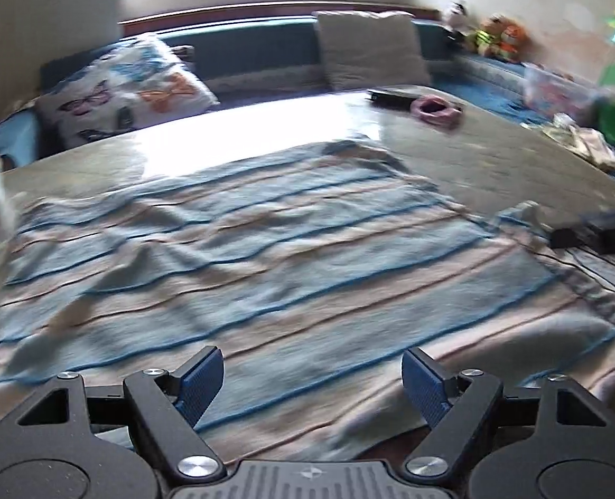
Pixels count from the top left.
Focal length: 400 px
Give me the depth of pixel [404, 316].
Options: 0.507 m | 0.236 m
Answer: 0.236 m
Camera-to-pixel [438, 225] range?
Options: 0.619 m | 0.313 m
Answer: 0.313 m
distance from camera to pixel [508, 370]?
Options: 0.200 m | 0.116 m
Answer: 0.200 m
